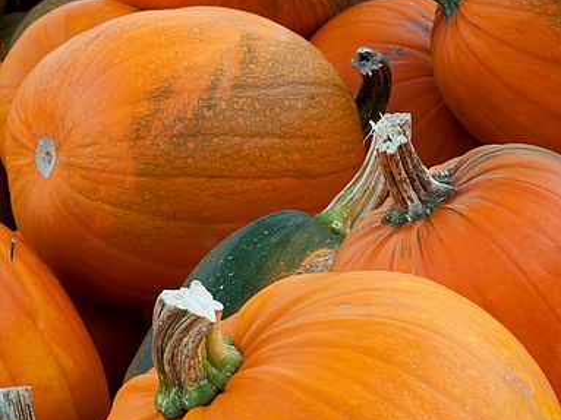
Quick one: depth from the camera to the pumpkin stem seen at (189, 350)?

109.7 centimetres

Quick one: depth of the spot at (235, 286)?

152.0 centimetres

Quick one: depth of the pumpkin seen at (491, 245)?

134.3 centimetres

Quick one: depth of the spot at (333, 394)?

107.8 centimetres

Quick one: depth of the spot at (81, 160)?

167.8 centimetres

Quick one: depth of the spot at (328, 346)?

110.8 centimetres

